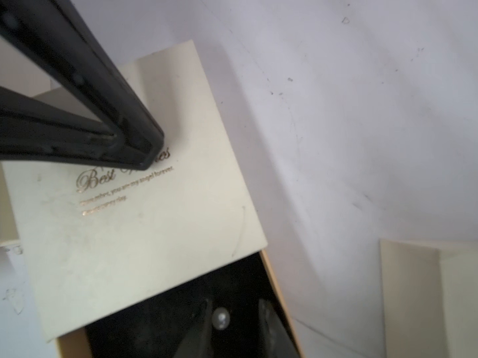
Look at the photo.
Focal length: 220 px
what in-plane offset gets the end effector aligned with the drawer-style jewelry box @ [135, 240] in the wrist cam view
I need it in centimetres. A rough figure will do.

left 4 cm / up 3 cm

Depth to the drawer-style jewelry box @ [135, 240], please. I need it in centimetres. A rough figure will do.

9 cm

